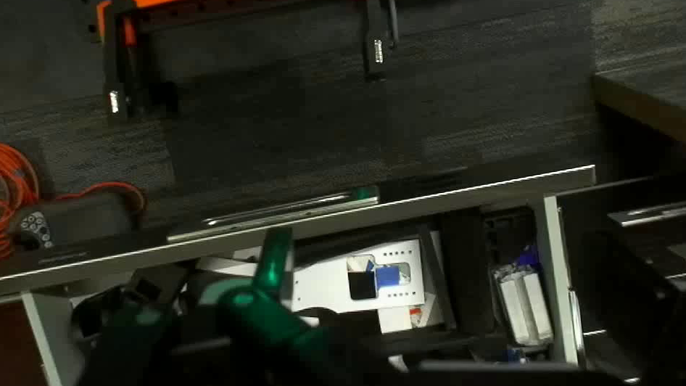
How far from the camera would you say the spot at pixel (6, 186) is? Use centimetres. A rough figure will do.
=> About 128 centimetres.
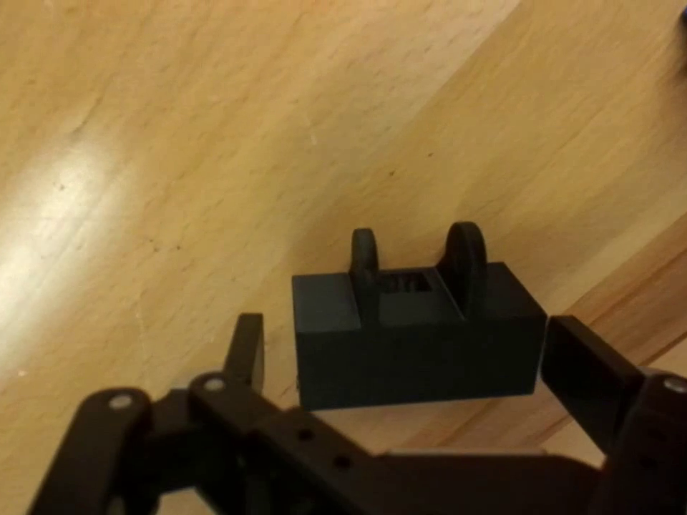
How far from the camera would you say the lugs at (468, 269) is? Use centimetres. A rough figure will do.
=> About 16 centimetres.
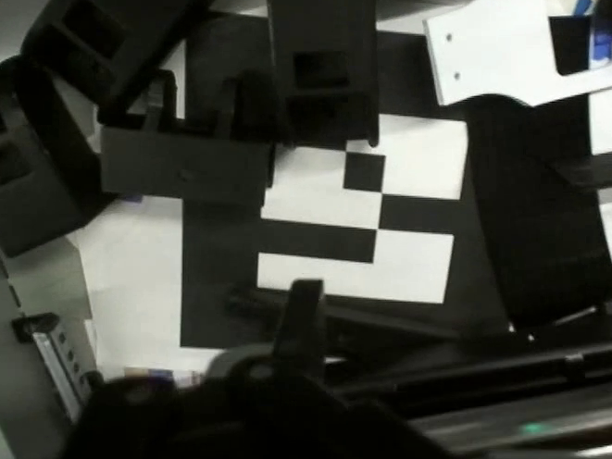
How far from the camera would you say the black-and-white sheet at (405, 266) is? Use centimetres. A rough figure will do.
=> About 37 centimetres.
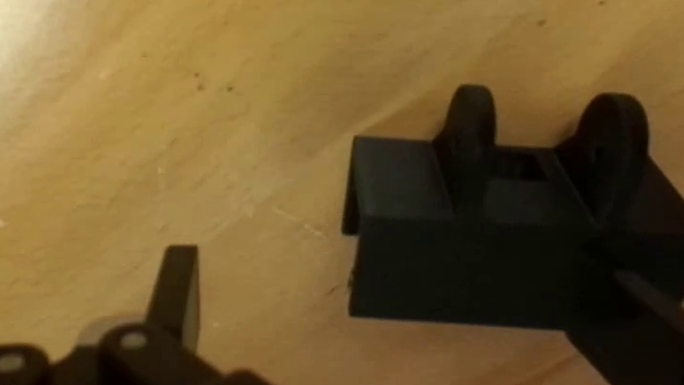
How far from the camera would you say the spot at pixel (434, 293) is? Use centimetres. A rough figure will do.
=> About 17 centimetres.
